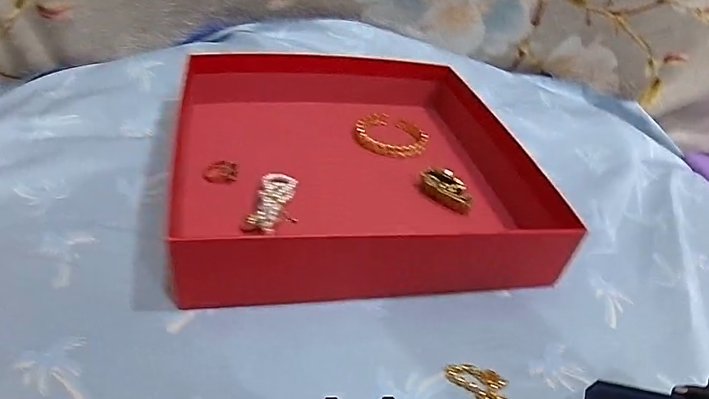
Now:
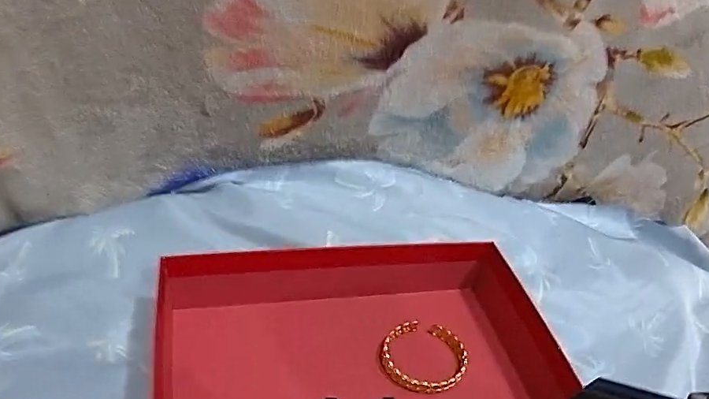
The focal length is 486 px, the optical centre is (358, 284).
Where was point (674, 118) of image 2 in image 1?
[617, 6]
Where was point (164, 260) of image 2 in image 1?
[191, 58]
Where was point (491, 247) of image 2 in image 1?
[449, 70]
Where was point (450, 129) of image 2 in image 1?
out of view
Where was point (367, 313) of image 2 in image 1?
[347, 111]
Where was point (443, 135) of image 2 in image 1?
[413, 4]
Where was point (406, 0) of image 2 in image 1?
out of view
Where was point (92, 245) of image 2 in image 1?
[127, 72]
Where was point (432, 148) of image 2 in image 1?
[405, 15]
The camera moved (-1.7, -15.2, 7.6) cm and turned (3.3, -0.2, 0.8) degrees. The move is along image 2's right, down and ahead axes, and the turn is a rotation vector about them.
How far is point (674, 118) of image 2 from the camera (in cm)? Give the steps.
Match in image 1: (617, 6)
Lens distortion: too large to triangulate
Depth by eye ≈ 42.7 cm
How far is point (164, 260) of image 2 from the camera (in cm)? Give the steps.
Match in image 1: (191, 58)
Lens distortion: too large to triangulate
Depth by eye ≈ 29.6 cm
